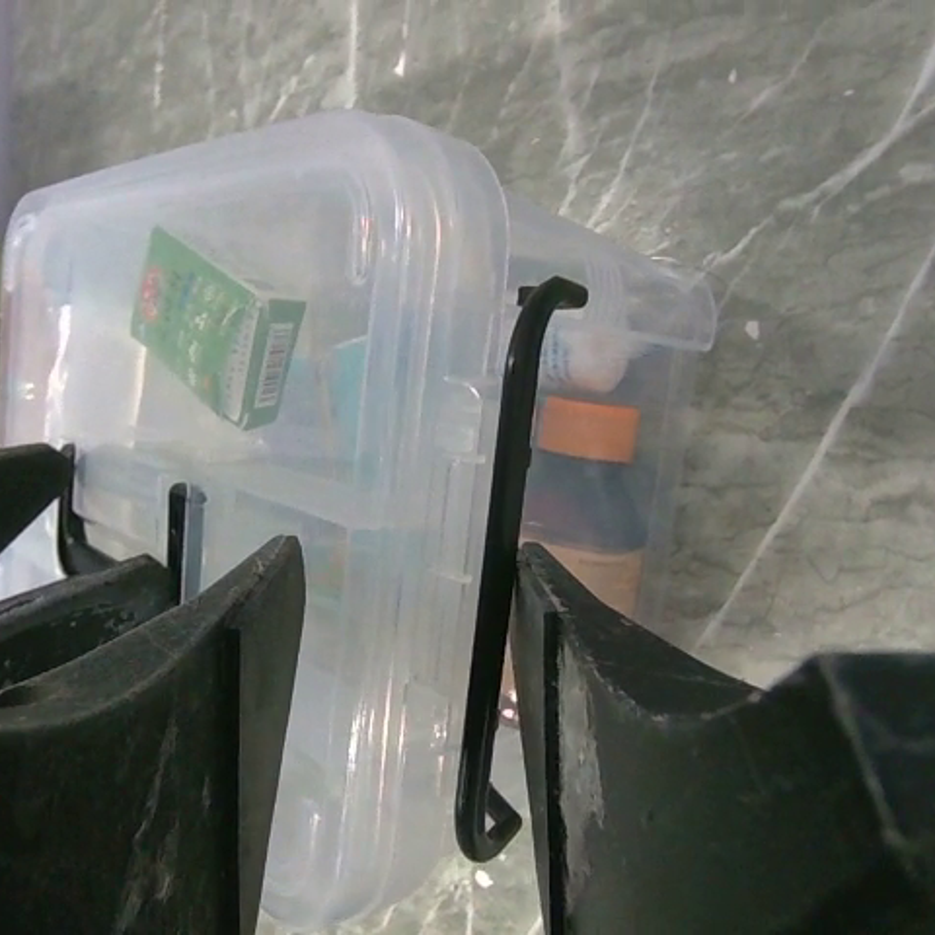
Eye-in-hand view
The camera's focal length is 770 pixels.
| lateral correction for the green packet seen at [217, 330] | left |
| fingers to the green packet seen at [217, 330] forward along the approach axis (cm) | 6.2 |
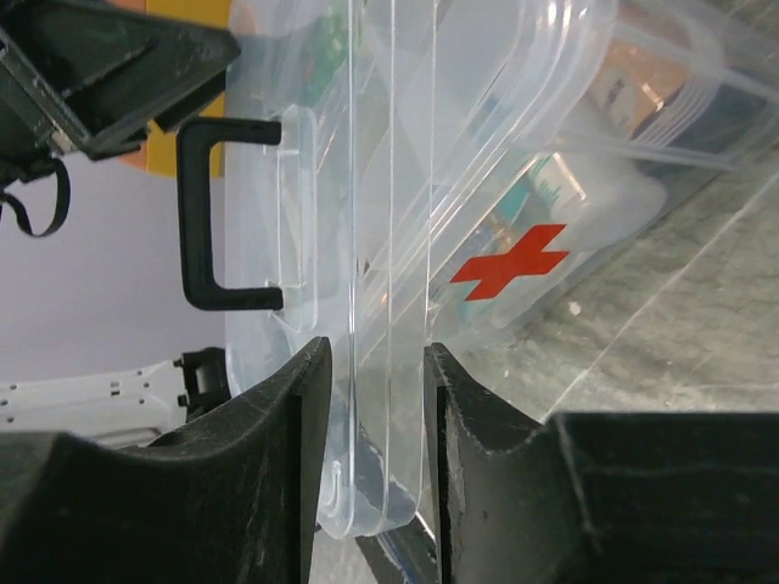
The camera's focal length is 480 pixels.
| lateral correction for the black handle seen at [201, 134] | left |
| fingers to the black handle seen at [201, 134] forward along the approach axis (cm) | 9.1 |
